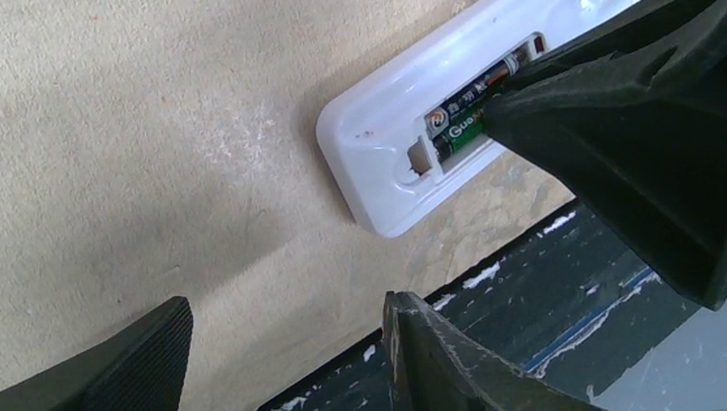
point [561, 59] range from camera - 16 cm
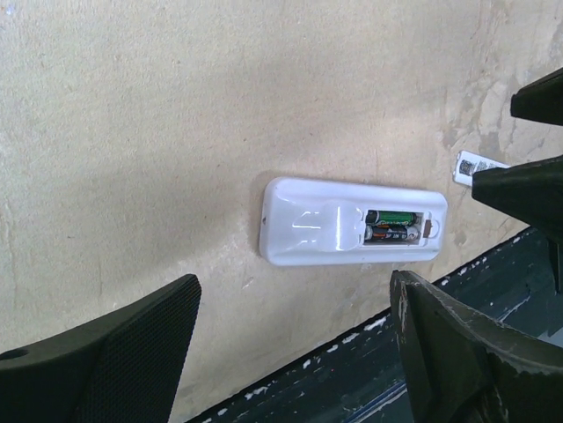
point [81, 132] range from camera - 18 cm
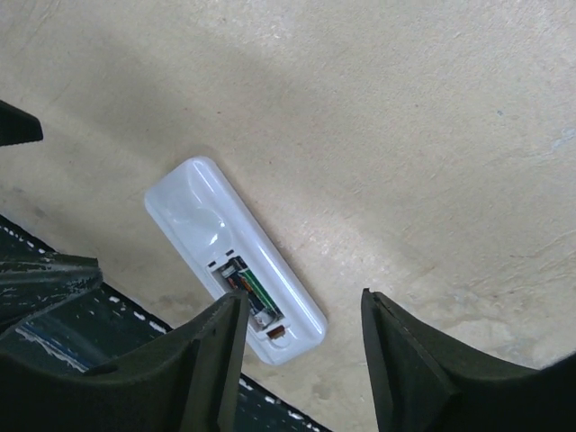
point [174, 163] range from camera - 24 cm
